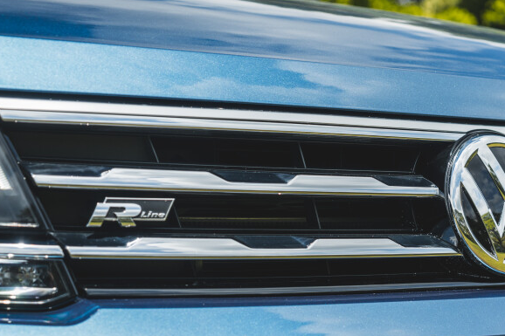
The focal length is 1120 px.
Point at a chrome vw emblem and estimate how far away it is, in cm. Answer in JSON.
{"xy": [501, 202], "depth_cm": 106.8}
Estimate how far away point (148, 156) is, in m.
0.973
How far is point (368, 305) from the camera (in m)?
1.006
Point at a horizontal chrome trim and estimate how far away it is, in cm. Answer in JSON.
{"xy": [337, 127], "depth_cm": 103.1}
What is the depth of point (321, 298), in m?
1.002
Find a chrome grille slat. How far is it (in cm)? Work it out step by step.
Pixel: (238, 187)
Edge pixels: (32, 173), (438, 190)
Apparent size = √((438 - 32)² + (190 - 173)²) = 406 px
Physical size ≈ 35.9 cm
Distance from the camera = focal length · physical size / apparent size = 1120 · 35.9 / 406 = 99.0 cm
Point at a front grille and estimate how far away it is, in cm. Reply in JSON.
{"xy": [355, 202], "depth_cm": 106.5}
